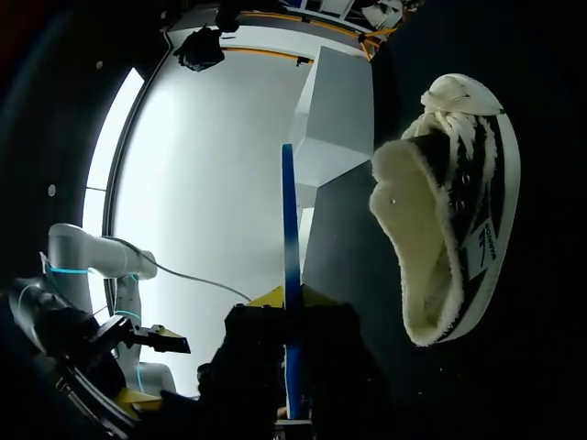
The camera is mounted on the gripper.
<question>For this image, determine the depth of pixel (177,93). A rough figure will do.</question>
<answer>~135cm</answer>
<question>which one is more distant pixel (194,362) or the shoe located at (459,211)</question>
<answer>Pixel (194,362)</answer>
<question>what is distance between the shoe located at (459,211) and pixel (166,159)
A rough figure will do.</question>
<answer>~184cm</answer>
